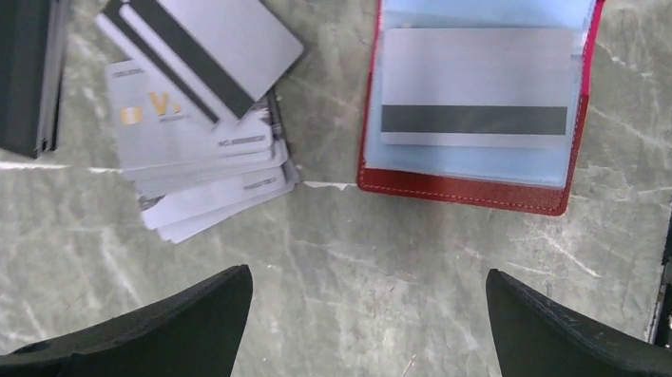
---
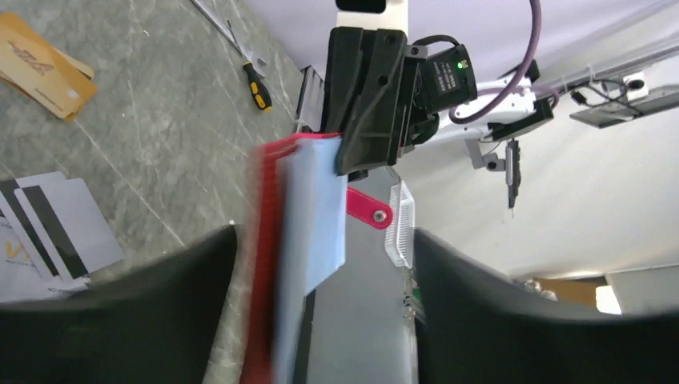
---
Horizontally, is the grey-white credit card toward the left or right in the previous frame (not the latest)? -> right
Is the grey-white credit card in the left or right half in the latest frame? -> left
